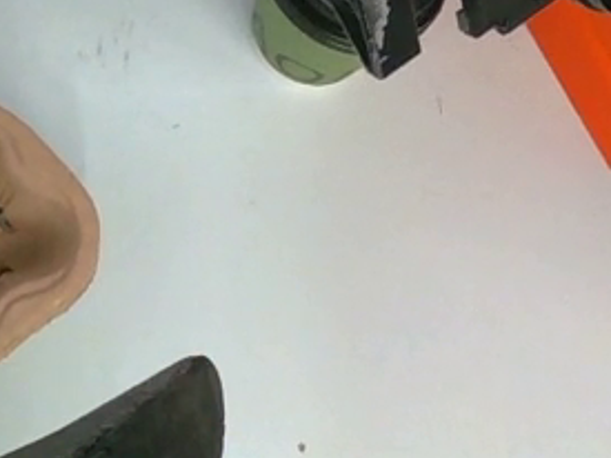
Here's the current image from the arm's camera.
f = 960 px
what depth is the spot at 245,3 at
21.8 in
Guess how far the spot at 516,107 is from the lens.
22.9 in
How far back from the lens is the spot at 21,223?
18.2 in
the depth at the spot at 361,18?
13.4 in
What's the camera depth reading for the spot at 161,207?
20.6 in
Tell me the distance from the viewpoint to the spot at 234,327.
20.5 in
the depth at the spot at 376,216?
21.6 in
